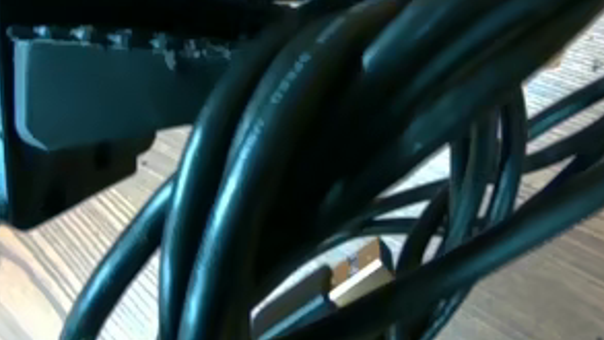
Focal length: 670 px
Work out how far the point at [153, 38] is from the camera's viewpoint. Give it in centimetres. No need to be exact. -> 11 cm
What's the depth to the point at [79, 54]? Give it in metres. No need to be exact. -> 0.11 m
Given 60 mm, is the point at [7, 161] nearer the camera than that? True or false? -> false
